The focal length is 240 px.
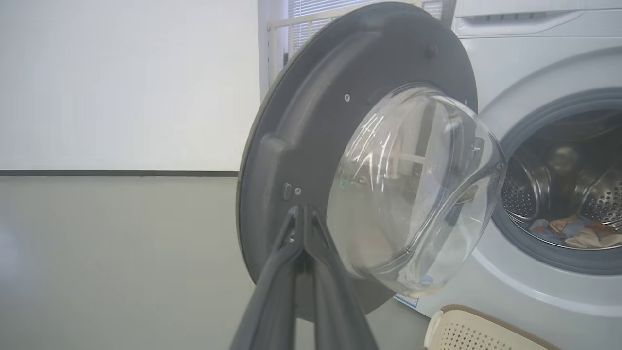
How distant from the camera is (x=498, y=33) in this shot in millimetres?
397

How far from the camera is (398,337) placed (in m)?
0.599

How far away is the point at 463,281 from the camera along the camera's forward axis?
21.04 inches

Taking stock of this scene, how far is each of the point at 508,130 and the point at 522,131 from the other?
22 millimetres

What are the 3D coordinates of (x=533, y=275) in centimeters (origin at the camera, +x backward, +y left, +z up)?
(-45.8, -45.1, -21.4)

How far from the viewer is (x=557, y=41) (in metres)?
0.350

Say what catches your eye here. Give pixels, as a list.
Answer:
- pale wall (122, 82)

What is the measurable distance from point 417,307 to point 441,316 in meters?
0.131

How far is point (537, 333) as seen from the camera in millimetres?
458

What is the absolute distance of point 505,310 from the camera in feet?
1.609

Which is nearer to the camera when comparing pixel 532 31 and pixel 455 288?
pixel 532 31

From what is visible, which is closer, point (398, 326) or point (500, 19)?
point (500, 19)

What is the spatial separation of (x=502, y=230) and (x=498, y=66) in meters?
0.323

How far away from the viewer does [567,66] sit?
13.84 inches

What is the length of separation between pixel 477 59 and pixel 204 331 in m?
0.872

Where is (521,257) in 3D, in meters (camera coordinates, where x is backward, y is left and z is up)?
(-0.467, -0.431, -0.179)

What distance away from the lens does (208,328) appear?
607mm

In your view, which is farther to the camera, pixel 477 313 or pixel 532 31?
pixel 477 313
